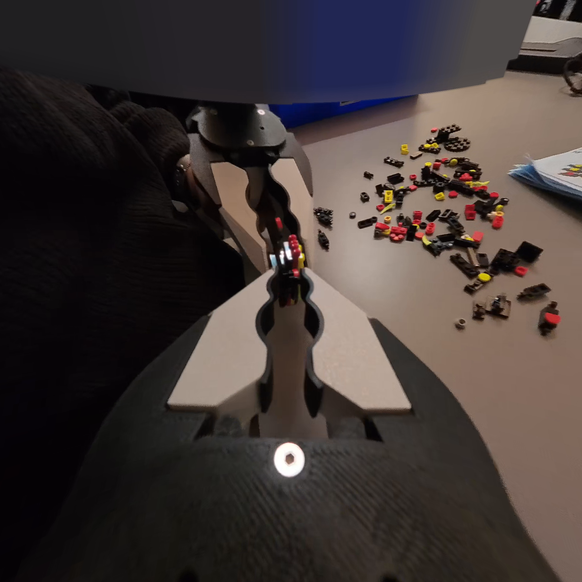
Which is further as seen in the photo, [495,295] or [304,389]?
[495,295]

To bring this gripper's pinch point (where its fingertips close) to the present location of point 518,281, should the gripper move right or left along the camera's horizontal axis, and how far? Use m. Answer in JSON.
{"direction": "right", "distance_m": 0.199}

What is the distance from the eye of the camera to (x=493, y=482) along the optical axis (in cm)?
5.0

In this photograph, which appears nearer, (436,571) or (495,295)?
(436,571)

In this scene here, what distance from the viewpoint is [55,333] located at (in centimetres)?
13.5

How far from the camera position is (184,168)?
0.266 m

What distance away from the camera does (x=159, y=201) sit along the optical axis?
22.1 centimetres

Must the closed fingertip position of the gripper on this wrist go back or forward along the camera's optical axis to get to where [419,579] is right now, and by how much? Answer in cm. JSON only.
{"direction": "back", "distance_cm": 11.6}

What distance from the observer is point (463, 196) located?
28.7 centimetres

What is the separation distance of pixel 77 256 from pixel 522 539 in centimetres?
22.0

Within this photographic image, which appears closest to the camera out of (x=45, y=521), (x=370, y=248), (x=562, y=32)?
(x=45, y=521)

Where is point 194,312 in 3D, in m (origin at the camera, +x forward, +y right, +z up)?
(0.206, -0.082, -0.018)

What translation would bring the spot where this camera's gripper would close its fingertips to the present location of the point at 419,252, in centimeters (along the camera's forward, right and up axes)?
(9.9, 13.2, 2.5)

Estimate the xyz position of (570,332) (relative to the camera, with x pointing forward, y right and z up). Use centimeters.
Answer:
(18.3, 20.9, -3.1)

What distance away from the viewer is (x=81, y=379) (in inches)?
5.68

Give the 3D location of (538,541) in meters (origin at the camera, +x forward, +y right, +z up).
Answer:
(0.129, 0.130, -0.132)

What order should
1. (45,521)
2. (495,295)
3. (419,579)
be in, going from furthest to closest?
(495,295)
(45,521)
(419,579)

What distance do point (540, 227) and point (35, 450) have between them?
42.3 cm

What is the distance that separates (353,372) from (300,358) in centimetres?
14.4

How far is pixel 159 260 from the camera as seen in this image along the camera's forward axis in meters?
0.201

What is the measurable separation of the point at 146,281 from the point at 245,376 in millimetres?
157

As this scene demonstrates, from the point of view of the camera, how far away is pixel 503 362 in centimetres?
18.0

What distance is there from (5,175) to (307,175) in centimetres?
18.4

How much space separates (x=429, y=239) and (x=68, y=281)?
0.306 meters

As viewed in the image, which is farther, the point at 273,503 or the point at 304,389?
the point at 304,389

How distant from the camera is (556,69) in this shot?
1.319ft

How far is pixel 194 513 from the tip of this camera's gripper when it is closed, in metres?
0.123
